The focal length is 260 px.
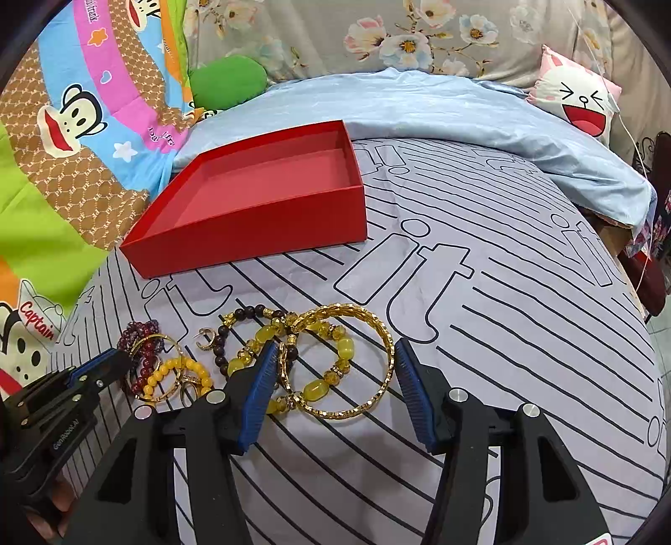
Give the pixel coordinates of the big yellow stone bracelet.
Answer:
(331, 361)

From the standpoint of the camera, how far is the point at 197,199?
324 millimetres

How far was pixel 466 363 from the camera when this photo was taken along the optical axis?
133 mm

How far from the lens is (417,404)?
0.261ft

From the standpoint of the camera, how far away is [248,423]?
0.224 feet

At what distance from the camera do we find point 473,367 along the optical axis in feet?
0.428

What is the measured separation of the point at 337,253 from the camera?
20.6cm

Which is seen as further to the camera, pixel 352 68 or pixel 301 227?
pixel 352 68

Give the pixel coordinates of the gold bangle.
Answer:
[357, 369]

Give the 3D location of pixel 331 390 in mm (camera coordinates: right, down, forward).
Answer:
(-3, 61, 137)

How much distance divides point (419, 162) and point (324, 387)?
29.6 centimetres

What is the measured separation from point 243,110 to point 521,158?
0.744 m

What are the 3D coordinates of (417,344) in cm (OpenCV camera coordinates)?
(4.8, 3.7, 14.7)

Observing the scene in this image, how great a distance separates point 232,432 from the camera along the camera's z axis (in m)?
0.062

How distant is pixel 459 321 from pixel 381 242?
92mm

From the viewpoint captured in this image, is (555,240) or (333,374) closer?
(333,374)

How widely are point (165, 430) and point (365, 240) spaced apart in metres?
0.187

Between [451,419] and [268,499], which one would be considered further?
[268,499]

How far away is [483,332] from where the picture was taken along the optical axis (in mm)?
143
